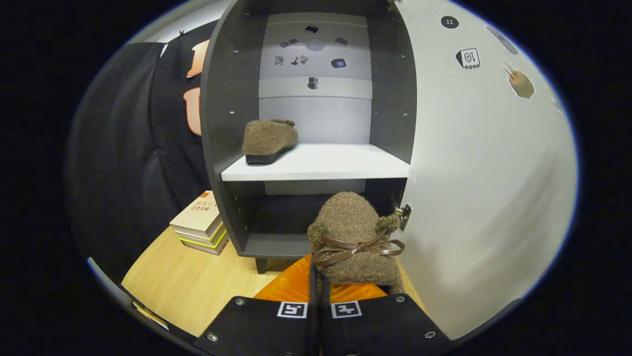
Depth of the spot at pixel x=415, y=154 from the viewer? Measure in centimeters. 27.3
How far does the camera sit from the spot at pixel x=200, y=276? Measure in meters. 0.344
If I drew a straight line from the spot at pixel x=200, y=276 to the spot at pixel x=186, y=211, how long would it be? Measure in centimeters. 25.4
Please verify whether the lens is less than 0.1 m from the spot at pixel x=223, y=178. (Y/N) N
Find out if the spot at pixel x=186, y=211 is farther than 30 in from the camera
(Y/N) N
